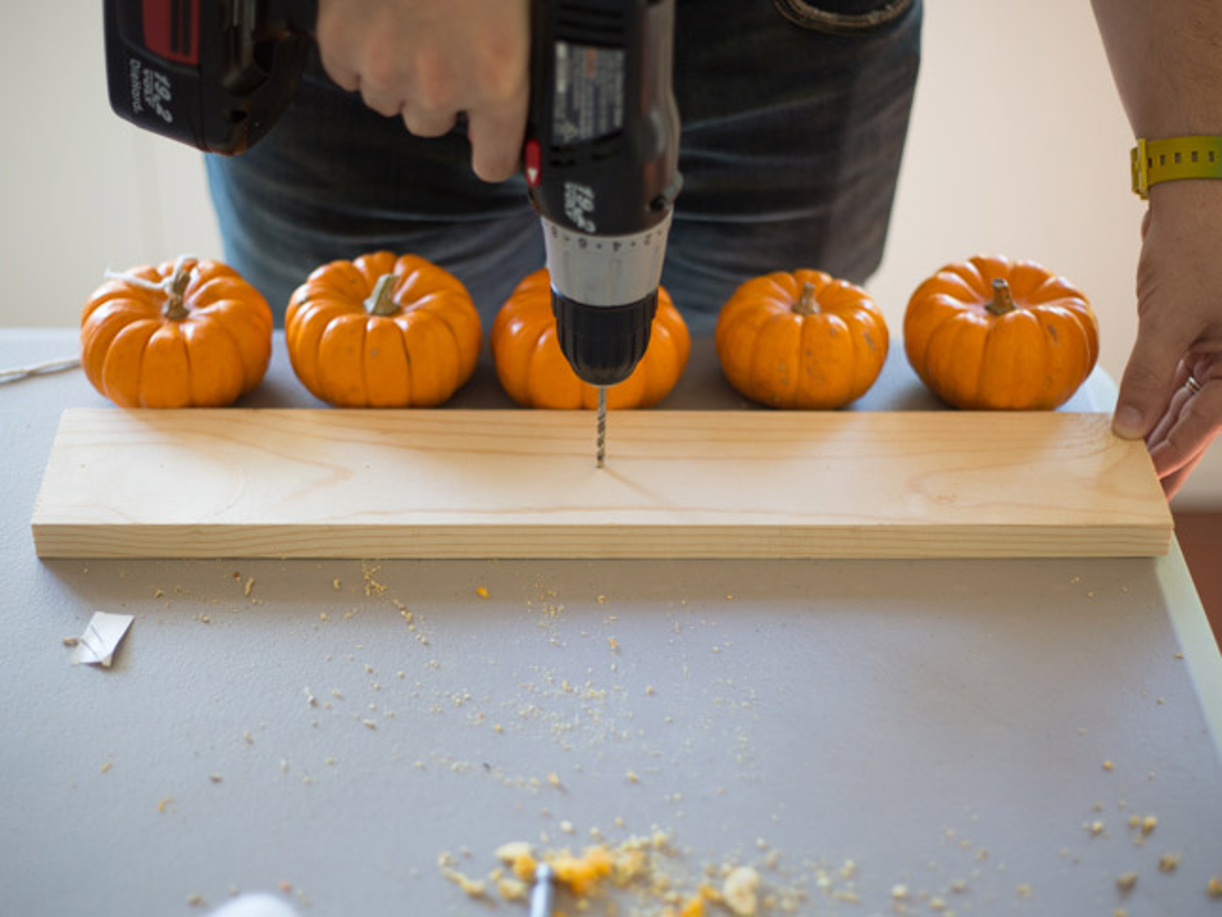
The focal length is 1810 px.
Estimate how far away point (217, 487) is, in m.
0.759
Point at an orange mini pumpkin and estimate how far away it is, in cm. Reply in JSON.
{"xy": [383, 333], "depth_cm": 79.7}
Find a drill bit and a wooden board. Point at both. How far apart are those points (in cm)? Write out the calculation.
Drill bit: pixel (602, 427), depth ≈ 77.3 cm
Wooden board: pixel (589, 504), depth ≈ 75.5 cm
Gap in the image plane ≈ 3.3 cm
Depth gap = 77.3 - 75.5 = 1.8 cm
Distance = sqrt(gap in the image plane^2 + depth gap^2) = sqrt(3.3^2 + 1.8^2) = 3.8 cm
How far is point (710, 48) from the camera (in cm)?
84.2
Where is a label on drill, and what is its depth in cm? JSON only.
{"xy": [587, 93], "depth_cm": 63.2}
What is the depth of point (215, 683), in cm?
68.9
